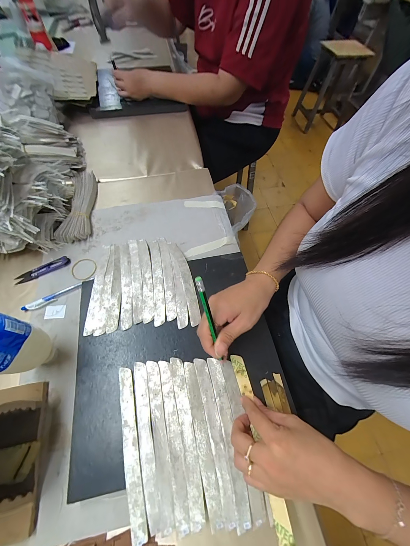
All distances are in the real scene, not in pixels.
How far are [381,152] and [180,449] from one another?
0.401 meters

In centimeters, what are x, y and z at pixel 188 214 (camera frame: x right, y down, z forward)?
(-3.9, -13.5, 49.5)

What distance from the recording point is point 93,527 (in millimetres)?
261

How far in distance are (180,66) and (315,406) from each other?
70.31 inches

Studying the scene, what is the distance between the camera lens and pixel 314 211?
1.205 feet

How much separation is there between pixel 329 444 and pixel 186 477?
0.577ft

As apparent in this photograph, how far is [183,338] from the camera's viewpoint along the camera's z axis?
347 mm

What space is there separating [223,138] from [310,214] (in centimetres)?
62.7

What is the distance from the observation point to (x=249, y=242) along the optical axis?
1.364 m

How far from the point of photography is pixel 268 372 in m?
0.327

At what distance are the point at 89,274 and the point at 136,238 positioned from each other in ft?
0.390

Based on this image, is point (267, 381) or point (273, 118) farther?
point (273, 118)

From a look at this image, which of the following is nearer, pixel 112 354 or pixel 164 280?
pixel 112 354

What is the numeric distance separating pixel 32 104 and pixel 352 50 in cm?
258.7

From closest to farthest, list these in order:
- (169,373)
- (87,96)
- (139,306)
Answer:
(169,373) → (139,306) → (87,96)

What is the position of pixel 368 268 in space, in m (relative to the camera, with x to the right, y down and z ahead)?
(0.157, -0.004, 0.206)

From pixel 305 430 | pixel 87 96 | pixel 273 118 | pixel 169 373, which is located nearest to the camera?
pixel 305 430

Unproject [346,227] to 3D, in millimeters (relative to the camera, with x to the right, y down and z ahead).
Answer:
(137, -44, 209)

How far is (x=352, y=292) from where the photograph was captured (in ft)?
0.720

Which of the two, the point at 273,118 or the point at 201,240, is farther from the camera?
the point at 273,118

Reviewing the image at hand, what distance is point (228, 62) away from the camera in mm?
616

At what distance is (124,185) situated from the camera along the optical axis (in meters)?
0.540

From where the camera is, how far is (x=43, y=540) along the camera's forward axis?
255 millimetres
